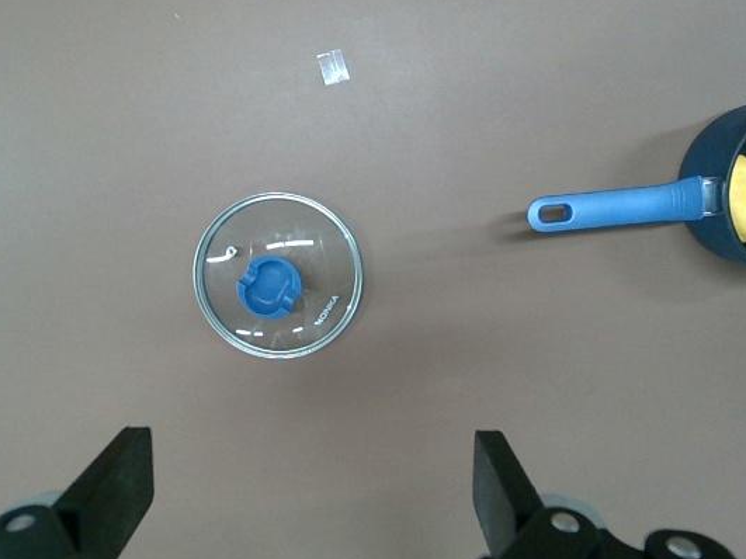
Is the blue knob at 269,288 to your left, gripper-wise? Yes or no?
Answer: Yes.
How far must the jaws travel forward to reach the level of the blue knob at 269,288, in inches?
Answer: Around 13.9 inches.
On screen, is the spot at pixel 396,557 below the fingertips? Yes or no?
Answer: Yes.
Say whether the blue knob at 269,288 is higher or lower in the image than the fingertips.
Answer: Higher.
